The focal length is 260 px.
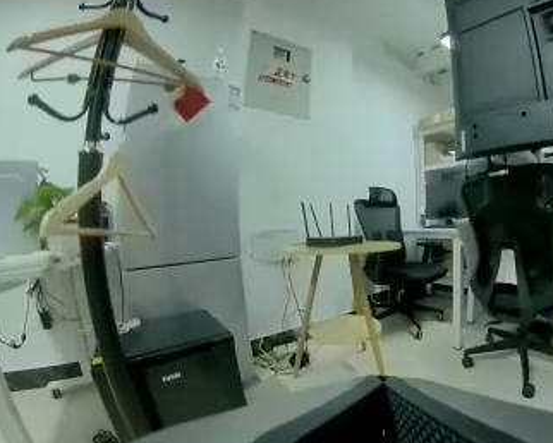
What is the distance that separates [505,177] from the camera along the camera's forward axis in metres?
0.80

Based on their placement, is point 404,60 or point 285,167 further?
point 404,60

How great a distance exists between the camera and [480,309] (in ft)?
5.00

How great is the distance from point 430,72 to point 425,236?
2.27m

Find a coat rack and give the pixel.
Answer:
(95, 136)

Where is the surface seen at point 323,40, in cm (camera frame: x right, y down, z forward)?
(27.4, -145.2, 188.7)

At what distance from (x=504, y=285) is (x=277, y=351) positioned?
1.38 metres

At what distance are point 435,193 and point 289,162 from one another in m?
1.47

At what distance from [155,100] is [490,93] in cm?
121.7

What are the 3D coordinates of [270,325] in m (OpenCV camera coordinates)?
(-0.064, 0.667, 1.652)

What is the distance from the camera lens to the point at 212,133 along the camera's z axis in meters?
1.22

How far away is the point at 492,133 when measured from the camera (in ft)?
1.68

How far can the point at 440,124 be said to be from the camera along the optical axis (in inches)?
87.93

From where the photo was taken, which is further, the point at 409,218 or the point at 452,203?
the point at 409,218

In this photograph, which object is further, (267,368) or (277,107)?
(277,107)

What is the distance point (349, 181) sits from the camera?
1.97 meters

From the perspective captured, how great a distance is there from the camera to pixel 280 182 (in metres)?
1.73

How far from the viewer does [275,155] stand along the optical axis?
1.73m
